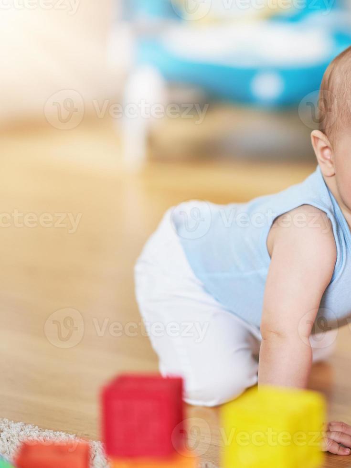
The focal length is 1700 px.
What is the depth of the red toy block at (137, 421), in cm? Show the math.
Edges: (100, 413), (185, 413)
Real size ≈ 6.3 cm
Size in the image = 185 - 100 = 85 px
Distance from the camera = focal length × real size / size in the image = 1700 × 6.3 / 85 = 126.0 cm
